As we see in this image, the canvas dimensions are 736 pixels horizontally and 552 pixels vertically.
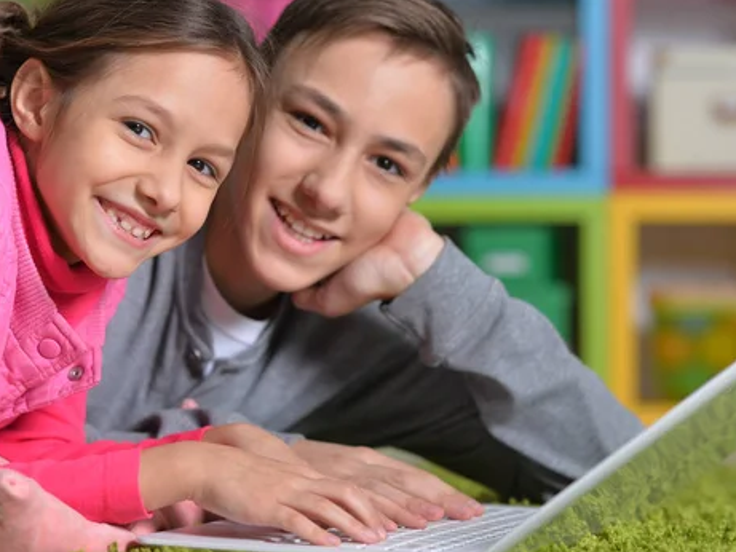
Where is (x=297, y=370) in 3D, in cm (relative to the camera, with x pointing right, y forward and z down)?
(-7, 140, 10)

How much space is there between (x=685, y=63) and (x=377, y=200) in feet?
4.77

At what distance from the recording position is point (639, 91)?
2.86 metres

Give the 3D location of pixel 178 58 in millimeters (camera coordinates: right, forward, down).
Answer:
(-149, 1051, -171)

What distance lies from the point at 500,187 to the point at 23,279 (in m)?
1.55

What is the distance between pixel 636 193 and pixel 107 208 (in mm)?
1608

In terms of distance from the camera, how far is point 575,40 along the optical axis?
8.42 feet

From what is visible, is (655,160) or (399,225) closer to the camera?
(399,225)

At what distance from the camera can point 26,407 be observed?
1.11m

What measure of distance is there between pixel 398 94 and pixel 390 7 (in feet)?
0.32

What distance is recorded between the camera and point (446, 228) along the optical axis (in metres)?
2.63

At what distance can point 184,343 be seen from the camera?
135 cm

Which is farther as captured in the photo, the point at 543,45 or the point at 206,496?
the point at 543,45

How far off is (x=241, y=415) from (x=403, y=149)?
0.30 meters

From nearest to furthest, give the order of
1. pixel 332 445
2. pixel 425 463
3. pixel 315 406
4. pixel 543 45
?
pixel 332 445 < pixel 315 406 < pixel 425 463 < pixel 543 45

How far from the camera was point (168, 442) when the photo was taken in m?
1.04

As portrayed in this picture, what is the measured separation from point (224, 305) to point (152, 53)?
1.22 ft

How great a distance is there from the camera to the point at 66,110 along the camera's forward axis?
1.05m

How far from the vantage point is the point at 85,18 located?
1.08 meters

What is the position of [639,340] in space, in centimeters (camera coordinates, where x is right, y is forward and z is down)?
(59, 289, 14)

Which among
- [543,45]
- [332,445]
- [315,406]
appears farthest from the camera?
[543,45]

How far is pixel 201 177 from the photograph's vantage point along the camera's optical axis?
3.55 feet

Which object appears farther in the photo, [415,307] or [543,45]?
[543,45]
